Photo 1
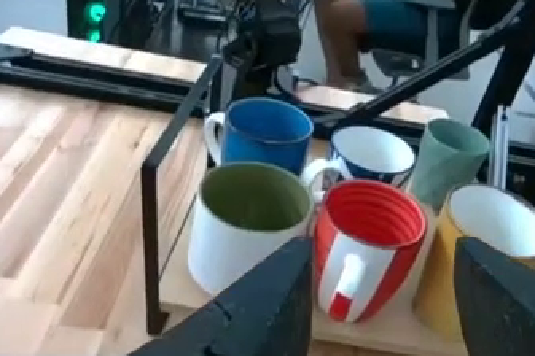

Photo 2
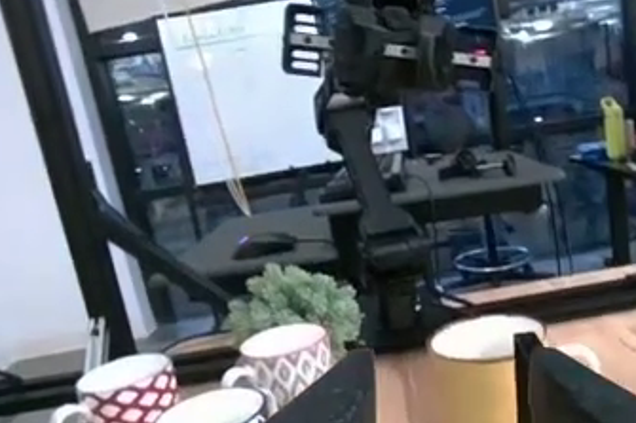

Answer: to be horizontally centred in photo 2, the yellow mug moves left.
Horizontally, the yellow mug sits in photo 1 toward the right.
